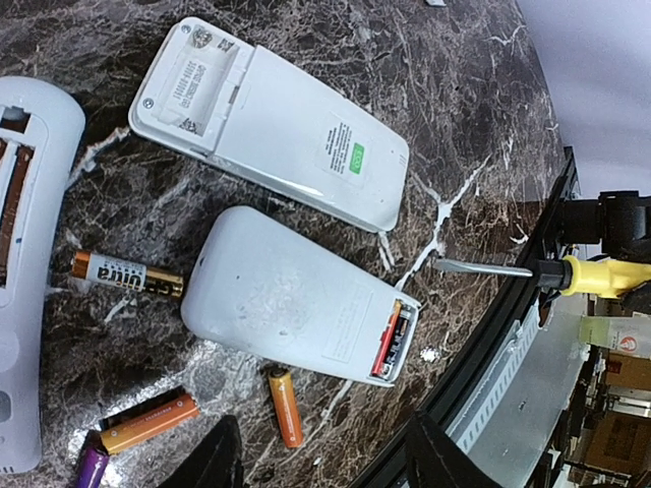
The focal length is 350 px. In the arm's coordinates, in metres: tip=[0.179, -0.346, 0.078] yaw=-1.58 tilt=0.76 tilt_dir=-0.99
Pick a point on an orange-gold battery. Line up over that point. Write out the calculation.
Orange-gold battery: pixel (281, 385)
Spot straight below the gripper: (231, 366)
Gap right in the image ~ 0.020 m
Gap up in the image ~ -0.012 m
Image right, in the arm's axes = (cos(yaw), sin(yaw)) = (cos(-1.58), sin(-1.58)) = (-0.009, -1.000)
Image up, in the arm's axes = (-sin(yaw), cos(yaw)) = (1.000, -0.009)
Move = gap right * image right + gap up * image up = 0.020 * (-0.009, -1.000) + (-0.012) * (1.000, -0.009) = (-0.012, -0.020) m
Goal = tip + move = (0.179, -0.346) + (-0.012, -0.020) = (0.167, -0.366) m
Distance to move = sqrt((-0.012)**2 + (-0.020)**2) = 0.023 m
Lined up already (within 0.02 m)? 0.023 >= 0.02, so no
